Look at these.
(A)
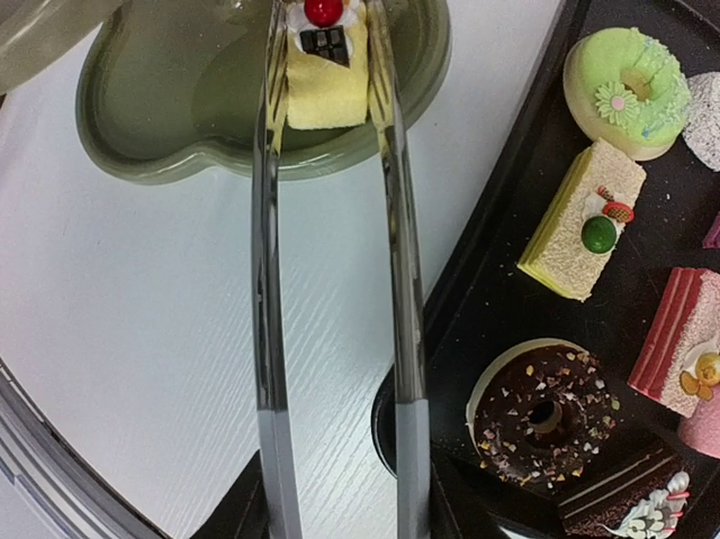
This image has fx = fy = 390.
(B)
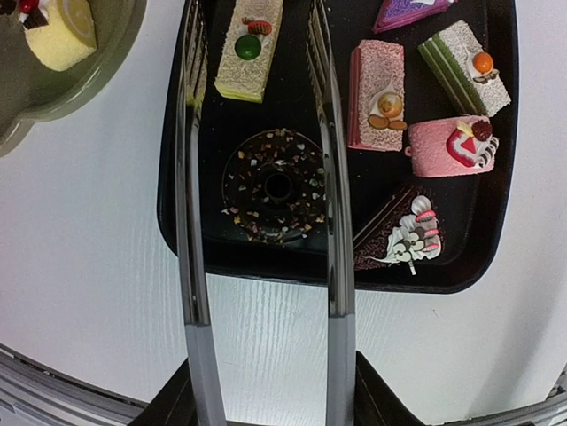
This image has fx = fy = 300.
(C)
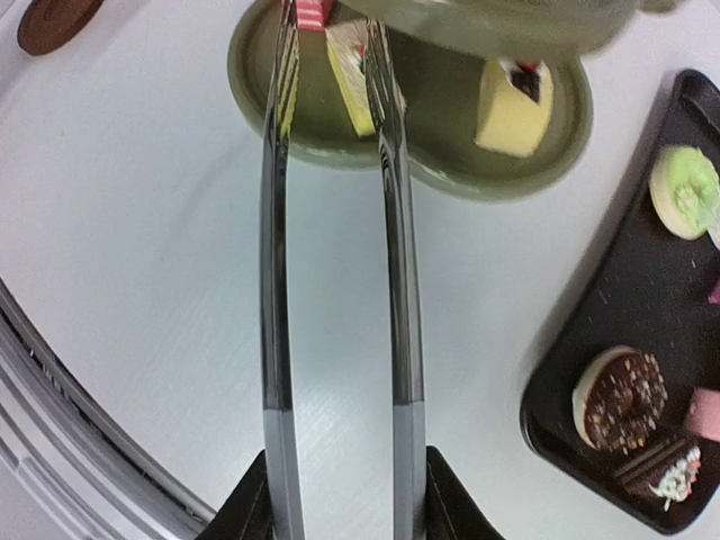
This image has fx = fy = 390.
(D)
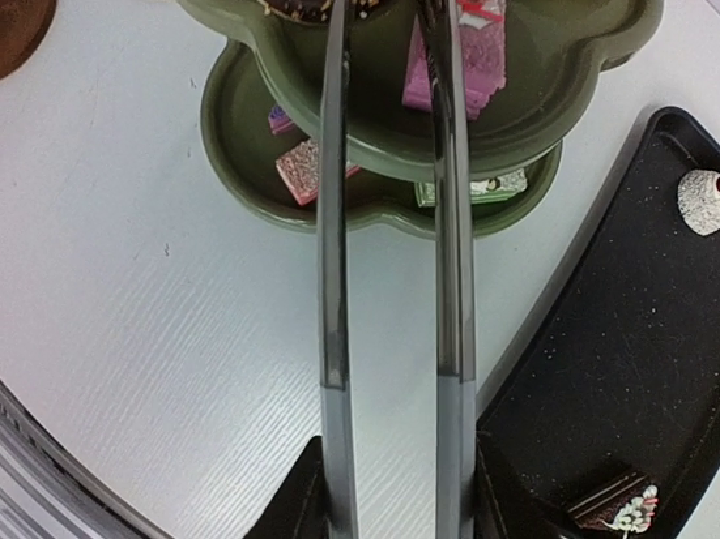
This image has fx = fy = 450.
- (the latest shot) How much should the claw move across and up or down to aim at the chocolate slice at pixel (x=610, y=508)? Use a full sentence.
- To center the chocolate slice at pixel (x=610, y=508) on the tool axis, the gripper moves 15.3 centimetres to the right and 21.4 centimetres down.
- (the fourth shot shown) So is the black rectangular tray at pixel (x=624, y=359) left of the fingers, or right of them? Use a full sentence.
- To line up with the black rectangular tray at pixel (x=624, y=359), the gripper must shift right.
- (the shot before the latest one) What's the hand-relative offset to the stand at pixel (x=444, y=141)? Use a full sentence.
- The TCP reaches the stand at pixel (x=444, y=141) after a tool-frame translation of 5.9 centimetres to the right, 6.0 centimetres up and 17.3 centimetres forward.
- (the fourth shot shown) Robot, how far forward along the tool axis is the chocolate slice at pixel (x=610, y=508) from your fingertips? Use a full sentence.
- The approach-axis offset between the TCP and the chocolate slice at pixel (x=610, y=508) is 8.2 centimetres.
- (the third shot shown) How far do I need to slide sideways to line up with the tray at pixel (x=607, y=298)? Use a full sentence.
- For the fingers to line up with the tray at pixel (x=607, y=298), the hand should shift 17.4 centimetres to the right.
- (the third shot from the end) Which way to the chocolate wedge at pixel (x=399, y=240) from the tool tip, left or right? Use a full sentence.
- To center on the chocolate wedge at pixel (x=399, y=240), the arm must translate right.
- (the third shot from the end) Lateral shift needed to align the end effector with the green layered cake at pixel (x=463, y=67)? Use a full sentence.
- Laterally, the green layered cake at pixel (x=463, y=67) lies away from the gripper tips by 12.0 centimetres to the right.
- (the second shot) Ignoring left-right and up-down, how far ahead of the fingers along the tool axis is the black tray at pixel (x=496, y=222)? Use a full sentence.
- The remaining forward travel before the fingers are even with the black tray at pixel (x=496, y=222) is 9.9 centimetres.
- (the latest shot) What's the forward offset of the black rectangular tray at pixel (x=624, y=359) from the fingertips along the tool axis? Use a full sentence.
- The forward offset of the black rectangular tray at pixel (x=624, y=359) from the gripper's fingertips along the gripper's axis is 17.0 centimetres.
